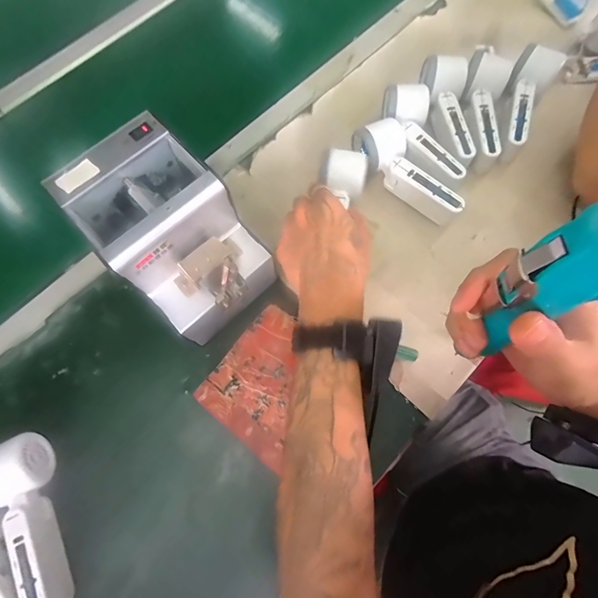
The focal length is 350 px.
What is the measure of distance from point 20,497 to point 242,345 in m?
0.25

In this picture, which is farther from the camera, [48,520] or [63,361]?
[63,361]

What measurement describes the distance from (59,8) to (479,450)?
1.79 meters

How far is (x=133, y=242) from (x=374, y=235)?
28.2 cm

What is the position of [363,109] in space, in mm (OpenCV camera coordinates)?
(97, -286, 531)

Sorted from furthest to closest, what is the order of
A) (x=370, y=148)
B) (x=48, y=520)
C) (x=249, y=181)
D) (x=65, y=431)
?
(x=249, y=181), (x=370, y=148), (x=65, y=431), (x=48, y=520)

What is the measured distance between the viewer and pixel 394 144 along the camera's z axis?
1.461 feet

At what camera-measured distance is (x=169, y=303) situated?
1.154ft

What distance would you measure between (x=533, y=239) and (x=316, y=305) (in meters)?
0.32

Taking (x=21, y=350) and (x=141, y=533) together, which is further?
(x=21, y=350)

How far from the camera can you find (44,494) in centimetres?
35.2

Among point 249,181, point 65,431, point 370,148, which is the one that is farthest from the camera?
point 249,181

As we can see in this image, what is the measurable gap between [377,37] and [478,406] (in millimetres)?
607

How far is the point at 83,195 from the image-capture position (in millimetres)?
318

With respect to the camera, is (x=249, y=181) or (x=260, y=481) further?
(x=249, y=181)

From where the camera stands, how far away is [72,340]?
16.58 inches

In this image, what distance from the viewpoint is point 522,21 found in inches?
21.91

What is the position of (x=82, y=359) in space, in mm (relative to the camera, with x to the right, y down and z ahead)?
(-255, 71, 414)

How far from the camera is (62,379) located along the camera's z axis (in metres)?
0.41

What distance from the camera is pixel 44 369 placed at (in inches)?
16.09

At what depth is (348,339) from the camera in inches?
11.66

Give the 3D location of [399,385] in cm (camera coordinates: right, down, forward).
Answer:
(11.3, 9.7, 39.3)

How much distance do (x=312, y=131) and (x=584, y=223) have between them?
0.43 m
